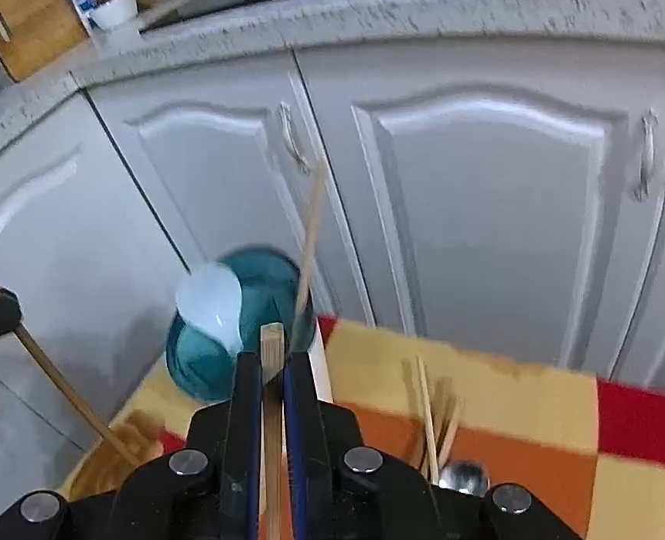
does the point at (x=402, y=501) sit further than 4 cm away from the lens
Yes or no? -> Yes.
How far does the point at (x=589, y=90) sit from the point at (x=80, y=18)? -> 108.0 cm.
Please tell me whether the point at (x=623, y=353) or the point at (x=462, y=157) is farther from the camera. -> The point at (x=623, y=353).
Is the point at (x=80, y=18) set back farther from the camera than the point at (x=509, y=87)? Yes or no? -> Yes.
